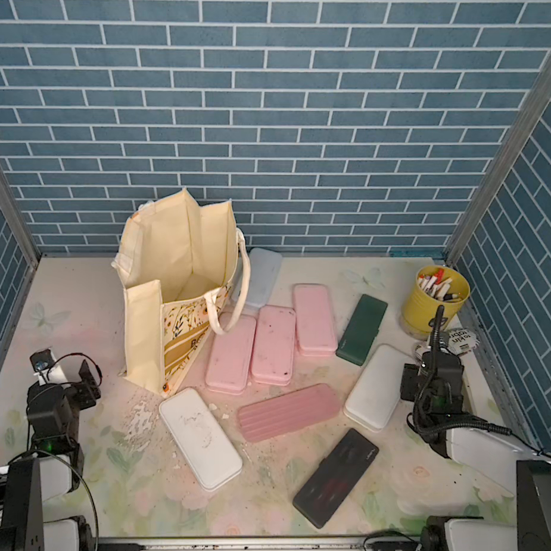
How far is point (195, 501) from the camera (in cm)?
82.8
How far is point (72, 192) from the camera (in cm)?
111.1
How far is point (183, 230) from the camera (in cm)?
101.6
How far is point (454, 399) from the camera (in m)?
0.71
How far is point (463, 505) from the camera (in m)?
0.83
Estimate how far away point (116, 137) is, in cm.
99.3
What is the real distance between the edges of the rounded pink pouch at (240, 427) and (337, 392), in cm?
22.9
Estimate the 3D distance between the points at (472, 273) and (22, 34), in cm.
119.4
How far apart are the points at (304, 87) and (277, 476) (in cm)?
78.5
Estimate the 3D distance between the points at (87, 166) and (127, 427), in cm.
61.4
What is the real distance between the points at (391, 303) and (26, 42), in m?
1.00
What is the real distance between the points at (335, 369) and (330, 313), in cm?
14.6
